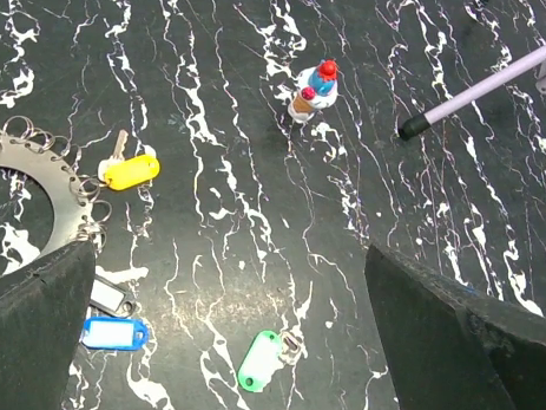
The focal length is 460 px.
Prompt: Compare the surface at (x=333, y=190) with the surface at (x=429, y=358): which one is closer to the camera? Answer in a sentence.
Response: Depth-wise, of the surface at (x=333, y=190) and the surface at (x=429, y=358), the nearer is the surface at (x=429, y=358).

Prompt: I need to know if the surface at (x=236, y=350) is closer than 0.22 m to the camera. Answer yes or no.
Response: No

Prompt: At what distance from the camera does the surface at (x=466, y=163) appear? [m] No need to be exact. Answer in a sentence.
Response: Measured from the camera, the surface at (x=466, y=163) is 0.54 m away.

